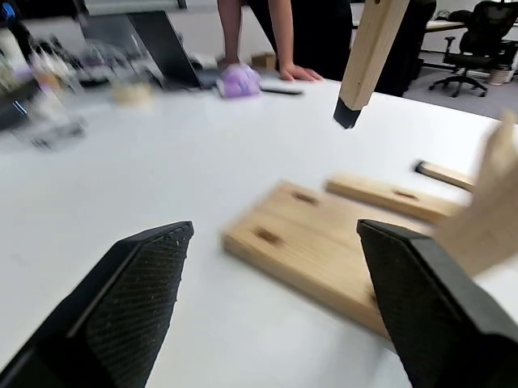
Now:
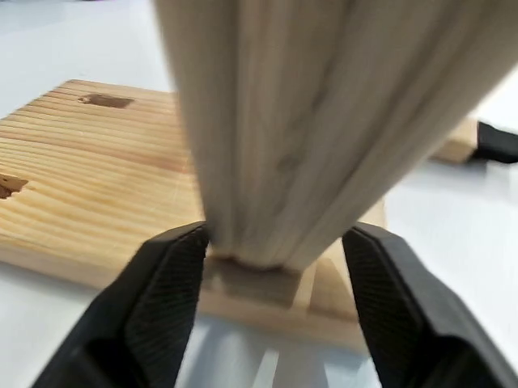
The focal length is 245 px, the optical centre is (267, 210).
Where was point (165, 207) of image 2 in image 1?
[328, 246]
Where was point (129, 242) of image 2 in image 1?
[317, 258]
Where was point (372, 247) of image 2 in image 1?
on the gripper
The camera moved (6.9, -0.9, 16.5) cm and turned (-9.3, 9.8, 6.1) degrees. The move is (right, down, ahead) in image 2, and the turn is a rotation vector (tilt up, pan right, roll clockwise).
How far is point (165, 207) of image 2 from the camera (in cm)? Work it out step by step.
Same point in image 1: (328, 246)
Lens distortion: small
Without the rotation = (328, 246) rotated by (9.3, -9.8, -6.1) degrees = (286, 201)
Disparity in x = 286 - 165 = 121 px
Pixels from centre = 286 - 267 = 19 px
Depth = (focal length · move right - pixels from centre · move ahead) / disparity = (245 · 6.9 - 19 · 16.5) / 121 = (1690.5 - 313.5) / 121 = 1377 / 121 = 11.4 cm
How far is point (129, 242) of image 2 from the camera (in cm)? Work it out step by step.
Same point in image 1: (317, 258)
Lens distortion: small
Without the rotation = (317, 258) rotated by (9.3, -9.8, -6.1) degrees = (276, 214)
Disparity in x = 276 - 129 = 147 px
Pixels from centre = 276 - 267 = 9 px
Depth = (focal length · move right - pixels from centre · move ahead) / disparity = (245 · 6.9 - 9 · 16.5) / 147 = (1690.5 - 148.5) / 147 = 1542 / 147 = 10.5 cm
